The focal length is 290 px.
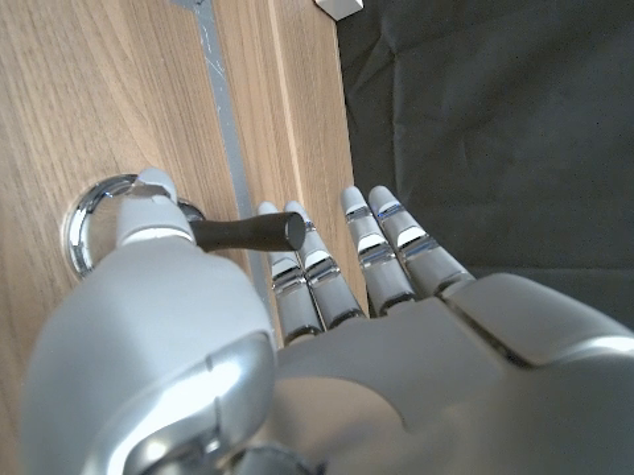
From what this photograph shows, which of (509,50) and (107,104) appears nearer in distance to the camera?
(107,104)

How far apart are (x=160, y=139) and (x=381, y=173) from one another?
35.1 centimetres

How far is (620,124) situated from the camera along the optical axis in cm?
33.2

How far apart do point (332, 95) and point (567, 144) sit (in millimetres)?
302

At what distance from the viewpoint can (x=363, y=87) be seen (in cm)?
46.0

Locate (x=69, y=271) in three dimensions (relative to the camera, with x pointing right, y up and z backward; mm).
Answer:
(-133, -17, -155)

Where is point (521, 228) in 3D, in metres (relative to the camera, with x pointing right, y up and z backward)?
(0.274, 0.010, -0.402)

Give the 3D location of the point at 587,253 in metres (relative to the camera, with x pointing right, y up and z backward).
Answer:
(0.336, -0.019, -0.374)

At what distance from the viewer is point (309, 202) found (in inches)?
14.88

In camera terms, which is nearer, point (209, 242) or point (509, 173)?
point (209, 242)

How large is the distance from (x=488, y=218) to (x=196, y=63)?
397 mm

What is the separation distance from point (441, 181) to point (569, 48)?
18.3 centimetres

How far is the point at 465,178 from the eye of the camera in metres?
0.421

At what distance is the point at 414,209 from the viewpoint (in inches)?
18.44

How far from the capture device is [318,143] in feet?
1.323

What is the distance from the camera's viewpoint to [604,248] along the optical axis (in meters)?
0.365

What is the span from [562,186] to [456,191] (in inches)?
4.62

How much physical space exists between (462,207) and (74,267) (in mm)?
443

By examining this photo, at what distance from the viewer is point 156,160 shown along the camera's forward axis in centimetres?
20.0

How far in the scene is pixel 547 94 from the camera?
1.167 ft

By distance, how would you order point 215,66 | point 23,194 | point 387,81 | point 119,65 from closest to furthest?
point 23,194 < point 119,65 < point 215,66 < point 387,81

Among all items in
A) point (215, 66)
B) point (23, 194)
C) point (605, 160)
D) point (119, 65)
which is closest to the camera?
point (23, 194)

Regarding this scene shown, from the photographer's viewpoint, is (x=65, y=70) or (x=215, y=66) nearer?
(x=65, y=70)
